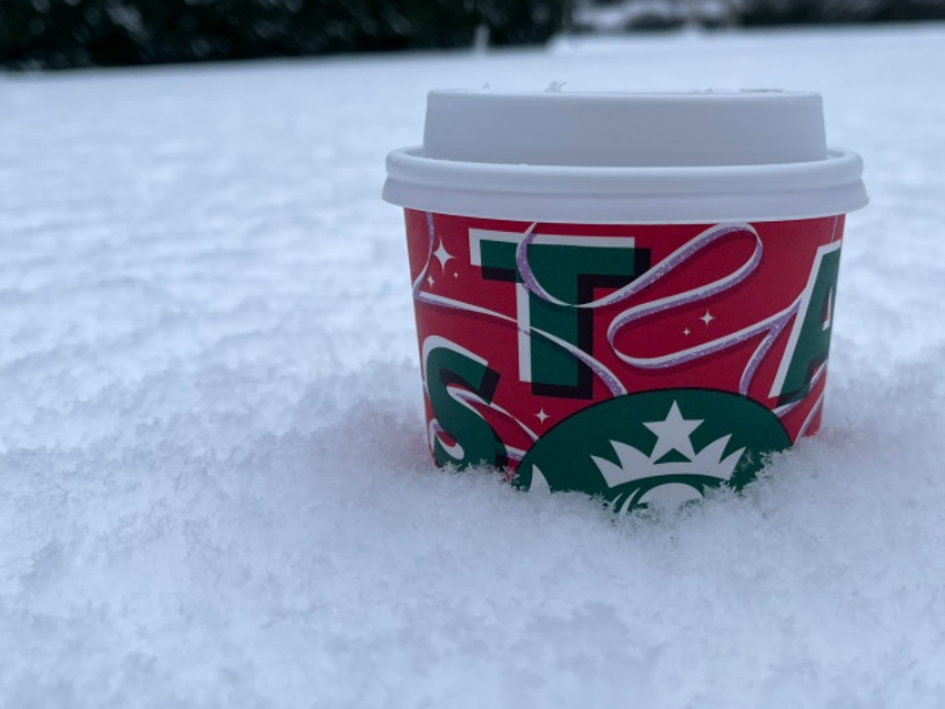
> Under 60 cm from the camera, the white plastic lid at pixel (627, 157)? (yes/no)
yes
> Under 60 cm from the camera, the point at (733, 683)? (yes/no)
yes
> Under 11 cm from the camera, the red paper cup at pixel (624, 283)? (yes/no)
no
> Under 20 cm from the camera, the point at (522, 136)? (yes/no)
no
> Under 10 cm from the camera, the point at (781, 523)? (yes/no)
no
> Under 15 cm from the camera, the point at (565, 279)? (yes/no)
no
